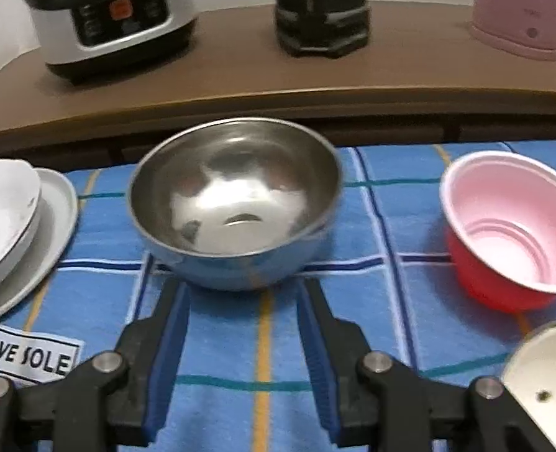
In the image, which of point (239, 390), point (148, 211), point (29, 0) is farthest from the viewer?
point (29, 0)

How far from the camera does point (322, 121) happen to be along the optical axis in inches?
13.34

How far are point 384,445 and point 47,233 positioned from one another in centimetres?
29.5

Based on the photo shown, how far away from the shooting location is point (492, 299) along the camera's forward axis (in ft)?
0.61

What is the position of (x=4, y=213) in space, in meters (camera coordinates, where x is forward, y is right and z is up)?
(0.270, -0.238, 0.006)

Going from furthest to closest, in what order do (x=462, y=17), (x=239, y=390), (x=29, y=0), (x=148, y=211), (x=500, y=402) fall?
(x=462, y=17)
(x=29, y=0)
(x=148, y=211)
(x=239, y=390)
(x=500, y=402)

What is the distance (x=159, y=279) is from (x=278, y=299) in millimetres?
76

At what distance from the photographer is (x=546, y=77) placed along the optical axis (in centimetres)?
33.1

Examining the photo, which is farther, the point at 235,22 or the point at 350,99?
the point at 235,22

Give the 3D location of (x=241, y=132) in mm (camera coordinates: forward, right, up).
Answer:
(255, -25, 64)

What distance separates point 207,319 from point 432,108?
269 millimetres

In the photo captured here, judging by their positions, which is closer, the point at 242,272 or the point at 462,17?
the point at 242,272

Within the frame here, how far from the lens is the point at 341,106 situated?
0.32 metres

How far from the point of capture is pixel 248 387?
183 millimetres

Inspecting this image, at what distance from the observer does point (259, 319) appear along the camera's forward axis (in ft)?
0.70

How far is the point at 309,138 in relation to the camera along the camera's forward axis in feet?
0.79

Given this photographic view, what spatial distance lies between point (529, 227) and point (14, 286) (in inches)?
14.50

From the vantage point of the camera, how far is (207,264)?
0.18m

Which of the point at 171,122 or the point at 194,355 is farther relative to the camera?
the point at 171,122

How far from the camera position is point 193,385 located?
0.599 feet

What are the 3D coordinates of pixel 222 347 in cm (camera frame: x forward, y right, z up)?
(19.9, -2.9, -6.7)

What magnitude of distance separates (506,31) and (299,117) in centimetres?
31.6

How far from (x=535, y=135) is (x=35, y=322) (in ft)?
1.59
